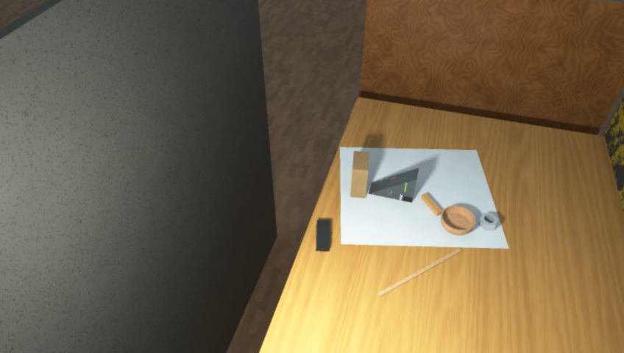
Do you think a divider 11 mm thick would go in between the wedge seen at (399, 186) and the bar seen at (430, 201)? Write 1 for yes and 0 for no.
1

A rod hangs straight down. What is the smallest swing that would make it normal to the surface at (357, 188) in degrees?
90

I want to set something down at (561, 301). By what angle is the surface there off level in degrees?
0

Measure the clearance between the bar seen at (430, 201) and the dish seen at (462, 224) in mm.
6

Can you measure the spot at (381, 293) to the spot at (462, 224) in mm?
290

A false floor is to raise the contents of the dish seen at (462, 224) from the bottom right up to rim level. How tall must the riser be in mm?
20

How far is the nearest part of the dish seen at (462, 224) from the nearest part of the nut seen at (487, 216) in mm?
14

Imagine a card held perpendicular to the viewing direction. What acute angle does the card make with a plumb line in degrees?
44

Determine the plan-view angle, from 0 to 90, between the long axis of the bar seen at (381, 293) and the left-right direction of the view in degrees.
31

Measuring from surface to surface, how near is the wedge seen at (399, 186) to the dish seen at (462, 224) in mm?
82

